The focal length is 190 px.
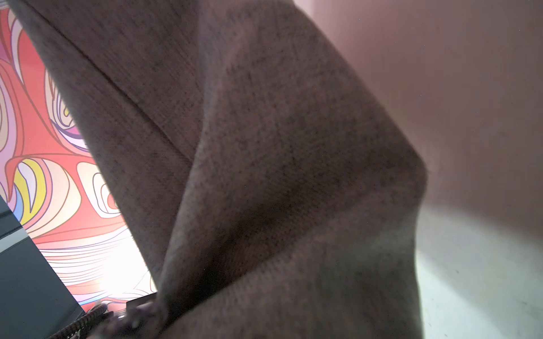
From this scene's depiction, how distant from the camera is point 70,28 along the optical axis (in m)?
0.070

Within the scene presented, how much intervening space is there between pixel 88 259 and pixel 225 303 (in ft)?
3.161

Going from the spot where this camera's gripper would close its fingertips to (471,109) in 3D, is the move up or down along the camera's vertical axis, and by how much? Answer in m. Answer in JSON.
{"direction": "up", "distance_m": 0.072}

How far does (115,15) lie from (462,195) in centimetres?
16.0

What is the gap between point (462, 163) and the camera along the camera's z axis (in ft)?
0.264

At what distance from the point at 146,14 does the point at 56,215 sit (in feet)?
3.028

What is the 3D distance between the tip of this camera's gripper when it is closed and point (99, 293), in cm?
102.1

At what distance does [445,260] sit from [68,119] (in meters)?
0.892

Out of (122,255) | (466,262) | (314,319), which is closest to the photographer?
(314,319)

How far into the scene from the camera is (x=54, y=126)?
601mm

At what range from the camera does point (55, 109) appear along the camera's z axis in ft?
1.936

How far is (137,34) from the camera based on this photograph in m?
0.073

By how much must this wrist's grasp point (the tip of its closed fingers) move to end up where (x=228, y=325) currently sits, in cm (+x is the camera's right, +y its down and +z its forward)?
(-1.1, -0.7, -3.9)

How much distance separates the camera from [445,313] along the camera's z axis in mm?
113

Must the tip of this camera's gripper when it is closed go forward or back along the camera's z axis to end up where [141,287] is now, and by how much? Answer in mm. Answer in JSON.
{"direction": "forward", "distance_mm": 681}

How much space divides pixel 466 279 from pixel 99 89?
0.182 m

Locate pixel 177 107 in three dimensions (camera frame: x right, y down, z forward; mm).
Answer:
(-34, -23, 75)

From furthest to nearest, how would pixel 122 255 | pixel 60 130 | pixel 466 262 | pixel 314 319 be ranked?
1. pixel 122 255
2. pixel 60 130
3. pixel 466 262
4. pixel 314 319

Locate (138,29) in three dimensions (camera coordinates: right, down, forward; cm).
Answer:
(-4.8, -5.0, 7.3)

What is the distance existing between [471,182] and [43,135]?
0.951 meters

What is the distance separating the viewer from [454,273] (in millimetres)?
99

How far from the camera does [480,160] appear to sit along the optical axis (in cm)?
7.4

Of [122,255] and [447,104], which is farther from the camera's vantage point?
[122,255]

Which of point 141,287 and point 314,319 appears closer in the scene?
point 314,319

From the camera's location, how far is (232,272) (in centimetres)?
7.2

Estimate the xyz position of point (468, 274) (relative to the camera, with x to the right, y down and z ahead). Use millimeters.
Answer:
(100, 47, 92)
